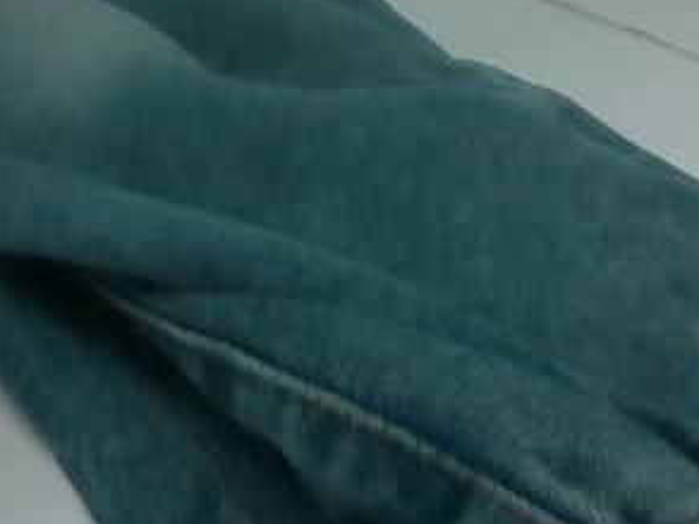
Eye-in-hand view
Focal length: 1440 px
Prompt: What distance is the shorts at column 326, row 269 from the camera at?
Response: That's 0.302 meters.

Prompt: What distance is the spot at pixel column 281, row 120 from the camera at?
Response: That's 0.359 meters.

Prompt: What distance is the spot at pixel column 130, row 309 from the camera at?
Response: That's 0.303 meters.

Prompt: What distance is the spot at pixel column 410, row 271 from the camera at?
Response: That's 0.319 meters.

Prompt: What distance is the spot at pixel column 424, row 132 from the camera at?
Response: That's 0.352 meters.

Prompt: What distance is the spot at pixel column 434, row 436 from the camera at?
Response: That's 0.258 meters.

